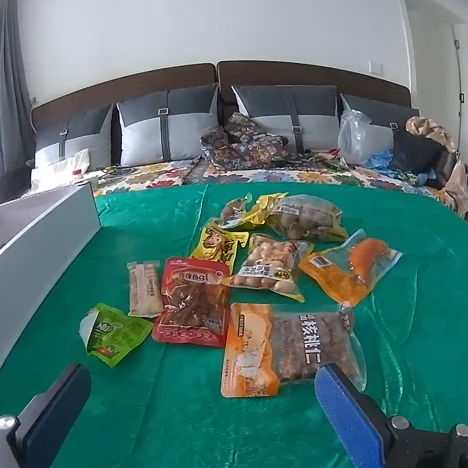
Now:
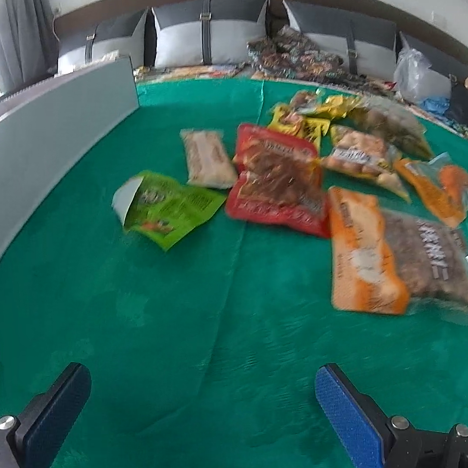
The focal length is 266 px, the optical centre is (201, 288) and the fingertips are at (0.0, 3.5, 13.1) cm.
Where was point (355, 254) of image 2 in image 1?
[240, 357]
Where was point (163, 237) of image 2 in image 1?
[110, 358]
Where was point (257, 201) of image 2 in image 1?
[173, 328]
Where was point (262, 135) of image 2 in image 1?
[183, 267]
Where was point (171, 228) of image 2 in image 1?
[116, 351]
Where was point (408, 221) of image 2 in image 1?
[294, 320]
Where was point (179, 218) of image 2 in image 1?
[122, 343]
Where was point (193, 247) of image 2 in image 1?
[130, 363]
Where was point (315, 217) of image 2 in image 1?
[215, 333]
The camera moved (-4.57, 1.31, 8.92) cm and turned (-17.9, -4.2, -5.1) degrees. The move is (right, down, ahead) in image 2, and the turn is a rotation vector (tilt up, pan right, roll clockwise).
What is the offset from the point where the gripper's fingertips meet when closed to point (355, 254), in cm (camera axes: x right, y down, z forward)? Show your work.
Match in image 1: (240, 357)
Lens distortion: too large to triangulate
Depth by eye: about 14.3 cm
Right of the camera: about 9.5 cm
Down from the camera: about -2.1 cm
Offset = (right, down, depth) - fingertips = (9.5, -2.1, 14.3) - (0.0, 3.5, 13.1) = (9.5, -5.6, 1.2) cm
Between the fingers? no
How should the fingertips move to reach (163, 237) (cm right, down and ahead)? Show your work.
Match in image 1: (110, 358)
Lens distortion: too large to triangulate
Depth by eye: about 15.0 cm
Right of the camera = (x - centre x) * depth / focal length = (163 - 201) * 15.0 / 266 = -2.1 cm
Down from the camera = (y - centre y) * depth / focal length = (237 - 288) * 15.0 / 266 = -2.9 cm
Offset = (right, down, depth) - fingertips = (-2.1, -2.9, 15.0) - (0.0, 3.5, 13.1) = (-2.1, -6.4, 1.9) cm
Between the fingers? no
